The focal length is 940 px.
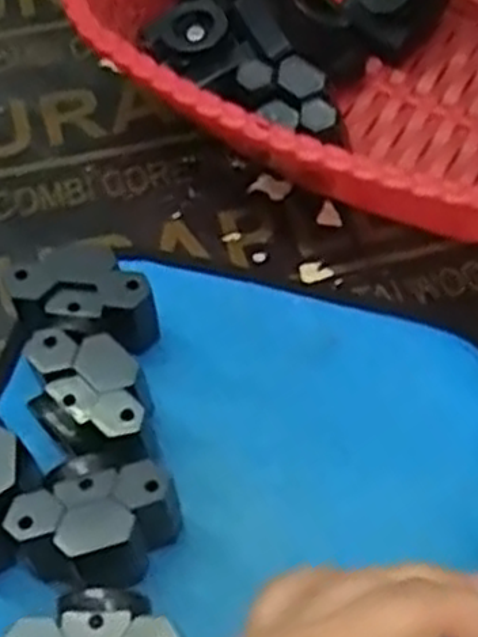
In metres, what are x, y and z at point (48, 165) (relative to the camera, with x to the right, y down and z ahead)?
(-0.093, -0.075, 0.474)

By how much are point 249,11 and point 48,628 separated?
30.7 cm

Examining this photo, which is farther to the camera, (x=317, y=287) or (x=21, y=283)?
(x=317, y=287)

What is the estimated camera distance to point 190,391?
0.402m

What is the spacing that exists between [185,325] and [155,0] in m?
0.178

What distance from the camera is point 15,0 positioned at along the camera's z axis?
53.8 centimetres

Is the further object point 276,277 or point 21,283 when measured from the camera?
point 276,277

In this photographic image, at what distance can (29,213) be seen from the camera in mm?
457

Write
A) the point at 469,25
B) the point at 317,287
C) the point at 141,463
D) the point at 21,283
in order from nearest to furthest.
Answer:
1. the point at 141,463
2. the point at 21,283
3. the point at 317,287
4. the point at 469,25

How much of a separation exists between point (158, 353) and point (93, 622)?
0.129 metres

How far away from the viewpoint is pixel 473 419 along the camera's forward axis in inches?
15.16

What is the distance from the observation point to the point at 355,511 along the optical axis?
0.371 metres

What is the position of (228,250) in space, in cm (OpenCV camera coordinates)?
(-0.4, -3.2, 44.2)

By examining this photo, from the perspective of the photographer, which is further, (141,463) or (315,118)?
(315,118)

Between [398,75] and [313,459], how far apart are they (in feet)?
0.684

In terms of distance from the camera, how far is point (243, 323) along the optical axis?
416 millimetres

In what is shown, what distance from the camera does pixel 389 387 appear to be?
1.295 ft

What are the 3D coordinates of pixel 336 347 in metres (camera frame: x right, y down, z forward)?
(0.042, 0.012, 0.406)

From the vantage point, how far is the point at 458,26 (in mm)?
479

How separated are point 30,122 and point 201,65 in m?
0.096

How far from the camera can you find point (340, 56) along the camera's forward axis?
459 millimetres

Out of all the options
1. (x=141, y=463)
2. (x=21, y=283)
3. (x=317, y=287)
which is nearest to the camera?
(x=141, y=463)

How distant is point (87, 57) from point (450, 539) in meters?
0.314
